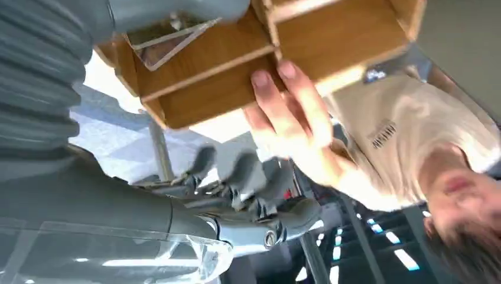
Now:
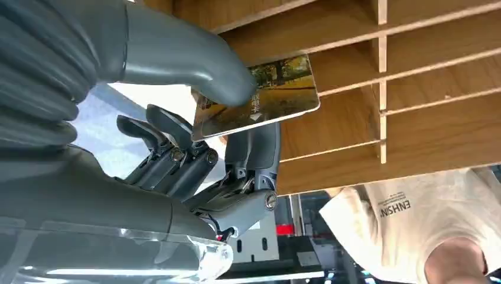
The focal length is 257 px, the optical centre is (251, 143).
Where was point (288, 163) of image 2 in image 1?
hidden
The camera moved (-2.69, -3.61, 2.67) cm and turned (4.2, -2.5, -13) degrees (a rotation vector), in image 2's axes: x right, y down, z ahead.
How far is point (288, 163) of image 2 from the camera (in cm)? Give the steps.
Match in image 1: hidden, so can't triangulate
Depth ≈ 23.6 cm
